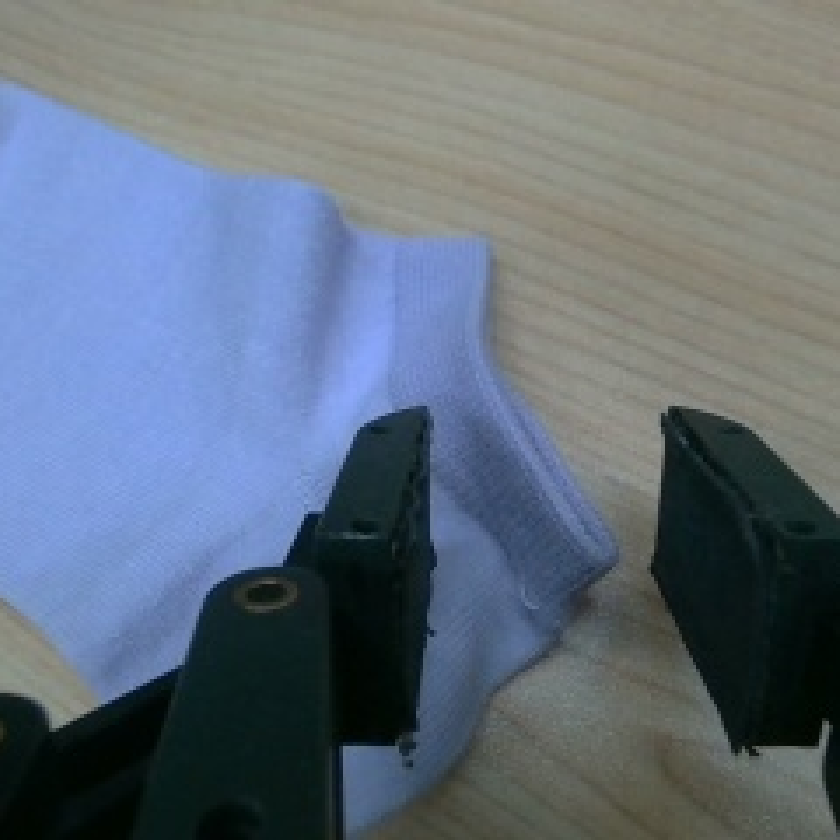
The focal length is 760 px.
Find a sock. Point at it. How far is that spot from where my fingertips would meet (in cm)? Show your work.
Where the fingertips would meet: at (541, 478), depth: about 11.2 cm
Sock: at (82, 337), depth: about 13.1 cm
Forward = object depth - fingertip depth = 13.1 - 11.2 = 1.9 cm
Right of the fingertips: about -7.8 cm
Down from the fingertips: about -2.3 cm
Total distance = sqrt(forward^2 + right^2 + down^2) = sqrt(1.9^2 + (-7.8)^2 + (-2.3)^2) = 8.4 cm
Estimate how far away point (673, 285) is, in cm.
13.4
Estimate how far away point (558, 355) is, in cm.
12.9
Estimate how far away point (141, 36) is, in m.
0.164
